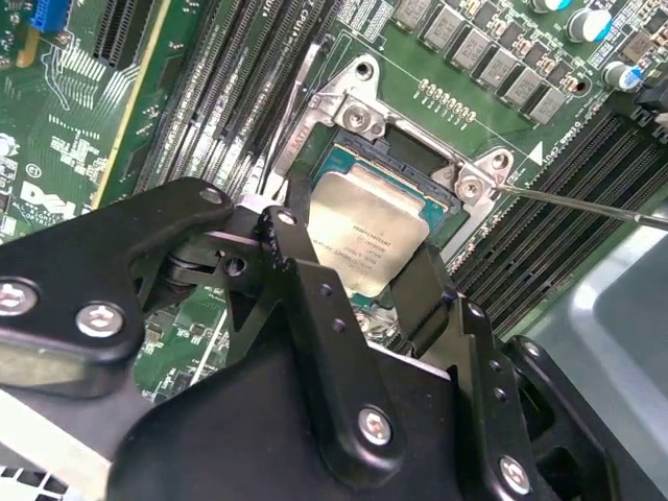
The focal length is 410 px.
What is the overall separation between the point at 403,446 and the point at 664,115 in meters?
0.133

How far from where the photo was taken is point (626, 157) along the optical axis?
14.1cm

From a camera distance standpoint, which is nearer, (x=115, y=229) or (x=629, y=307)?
(x=115, y=229)

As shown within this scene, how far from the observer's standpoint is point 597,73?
0.428 ft

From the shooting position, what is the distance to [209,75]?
129 millimetres

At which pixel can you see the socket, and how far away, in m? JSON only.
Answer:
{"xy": [361, 115], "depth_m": 0.130}

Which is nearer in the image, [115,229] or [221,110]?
[115,229]

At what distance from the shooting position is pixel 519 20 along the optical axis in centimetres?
12.3

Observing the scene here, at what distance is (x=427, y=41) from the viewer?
122 millimetres

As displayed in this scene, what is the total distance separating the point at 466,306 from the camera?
119 millimetres

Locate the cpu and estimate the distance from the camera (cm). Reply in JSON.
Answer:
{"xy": [365, 234], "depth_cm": 14.5}

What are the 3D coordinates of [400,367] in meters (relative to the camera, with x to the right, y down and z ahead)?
(0.014, 0.025, 0.086)

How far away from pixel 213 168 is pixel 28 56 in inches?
2.39

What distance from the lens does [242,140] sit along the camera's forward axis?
0.140 meters

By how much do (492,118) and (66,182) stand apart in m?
0.152

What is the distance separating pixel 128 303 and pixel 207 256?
0.037 meters

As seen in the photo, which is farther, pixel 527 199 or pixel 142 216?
pixel 527 199

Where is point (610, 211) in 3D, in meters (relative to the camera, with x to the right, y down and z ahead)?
(0.071, -0.009, 0.105)

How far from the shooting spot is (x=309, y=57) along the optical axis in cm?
12.7
